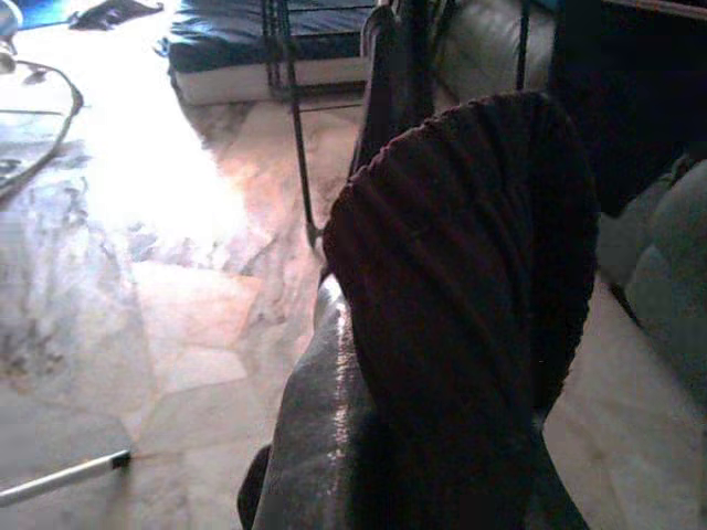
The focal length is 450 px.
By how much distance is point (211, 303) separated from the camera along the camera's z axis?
1000 mm

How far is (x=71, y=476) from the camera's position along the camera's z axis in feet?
2.347

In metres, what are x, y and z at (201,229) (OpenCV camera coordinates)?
(-0.409, -0.091, 1.174)

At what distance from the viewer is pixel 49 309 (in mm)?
969

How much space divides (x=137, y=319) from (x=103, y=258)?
0.740ft

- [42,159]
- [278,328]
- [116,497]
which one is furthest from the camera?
[42,159]

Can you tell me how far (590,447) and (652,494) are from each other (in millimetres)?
118

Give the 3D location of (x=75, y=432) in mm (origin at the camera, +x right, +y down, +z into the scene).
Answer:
(-505, 301, 802)

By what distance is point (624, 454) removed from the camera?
0.838 meters

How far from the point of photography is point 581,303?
81 millimetres

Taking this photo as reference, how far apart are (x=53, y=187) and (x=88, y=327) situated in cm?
55.3

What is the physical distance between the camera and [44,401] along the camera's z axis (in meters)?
0.835

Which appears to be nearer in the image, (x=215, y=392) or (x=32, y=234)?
(x=215, y=392)

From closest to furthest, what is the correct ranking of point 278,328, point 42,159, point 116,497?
point 116,497 < point 278,328 < point 42,159

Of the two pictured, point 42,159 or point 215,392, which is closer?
point 215,392

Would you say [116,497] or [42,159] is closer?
[116,497]

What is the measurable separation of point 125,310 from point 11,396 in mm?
245

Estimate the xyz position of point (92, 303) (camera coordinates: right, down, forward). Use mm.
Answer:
(-585, 86, 986)

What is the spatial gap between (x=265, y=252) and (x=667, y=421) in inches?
36.62

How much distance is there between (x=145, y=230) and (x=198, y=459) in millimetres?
633

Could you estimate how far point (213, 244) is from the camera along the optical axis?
1137mm

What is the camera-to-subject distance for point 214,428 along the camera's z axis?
32.06 inches

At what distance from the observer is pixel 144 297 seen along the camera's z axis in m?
0.999
